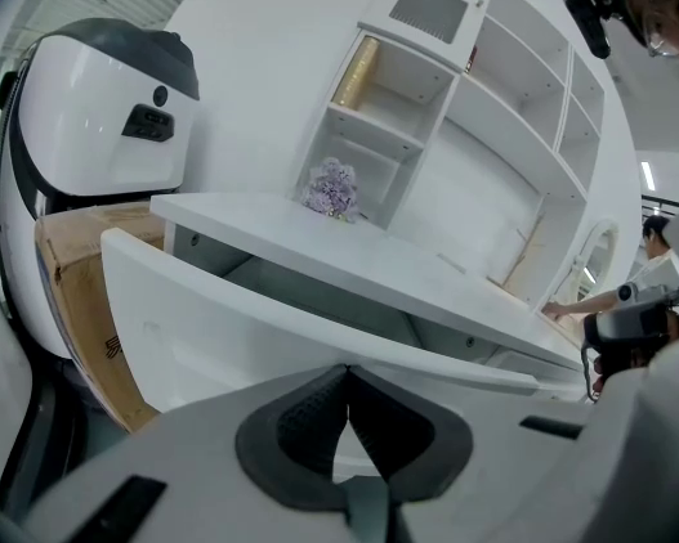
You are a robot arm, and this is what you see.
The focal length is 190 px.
Work out which of point (400, 187) and point (342, 180) is closer to the camera. -> It's point (342, 180).
What depth does the camera see point (380, 261) at? -> 213 mm, roughly.
Depth-wise, point (178, 221) or point (329, 143): which comes first? -> It looks like point (178, 221) is nearer.
I'd like the distance from the camera to point (219, 151). -> About 635 mm from the camera.
Distance from point (248, 151) to point (342, 180)? -> About 502 mm apart.
